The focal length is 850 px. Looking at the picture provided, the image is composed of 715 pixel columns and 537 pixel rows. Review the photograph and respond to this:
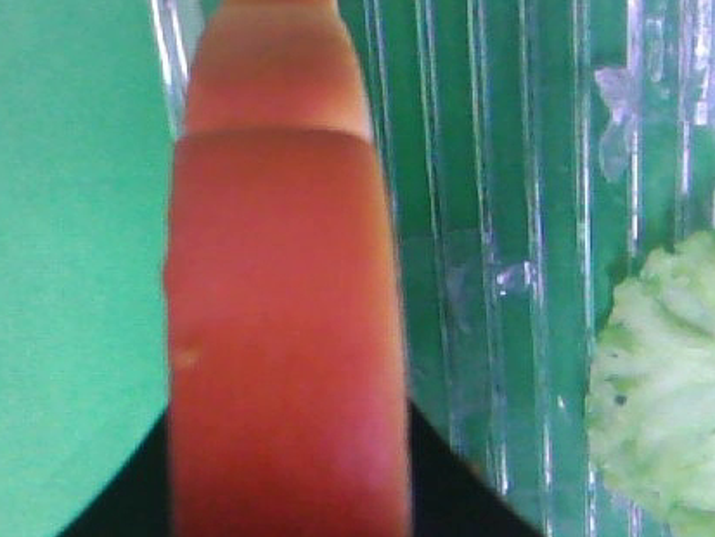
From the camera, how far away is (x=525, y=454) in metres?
0.229

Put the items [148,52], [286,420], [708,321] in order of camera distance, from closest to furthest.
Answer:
[286,420], [148,52], [708,321]

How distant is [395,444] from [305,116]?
2.7cm

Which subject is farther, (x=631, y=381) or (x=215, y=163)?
(x=631, y=381)

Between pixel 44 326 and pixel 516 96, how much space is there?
12.5cm

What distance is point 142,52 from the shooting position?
183mm

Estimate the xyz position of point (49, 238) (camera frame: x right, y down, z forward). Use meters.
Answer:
(-0.073, -0.007, 0.198)

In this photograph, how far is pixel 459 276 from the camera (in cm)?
20.9

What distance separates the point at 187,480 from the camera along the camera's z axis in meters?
0.062

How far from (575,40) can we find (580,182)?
0.107 ft

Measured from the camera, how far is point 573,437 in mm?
228

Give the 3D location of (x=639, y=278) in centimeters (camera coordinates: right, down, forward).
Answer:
(6.6, 0.2, 21.0)

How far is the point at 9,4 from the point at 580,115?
0.128 metres

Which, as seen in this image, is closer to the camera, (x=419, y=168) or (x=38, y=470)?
(x=419, y=168)

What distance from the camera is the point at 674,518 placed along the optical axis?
9.20 inches

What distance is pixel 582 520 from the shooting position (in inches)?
9.37

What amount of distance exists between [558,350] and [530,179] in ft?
0.148

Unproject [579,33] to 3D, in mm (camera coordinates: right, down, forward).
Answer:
(48, -51, 188)

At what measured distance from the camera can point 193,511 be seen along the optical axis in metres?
0.063

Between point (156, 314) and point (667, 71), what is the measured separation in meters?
0.130

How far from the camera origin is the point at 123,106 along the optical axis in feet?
0.614

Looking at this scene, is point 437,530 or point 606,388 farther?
point 606,388

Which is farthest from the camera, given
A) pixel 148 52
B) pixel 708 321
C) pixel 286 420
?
pixel 708 321
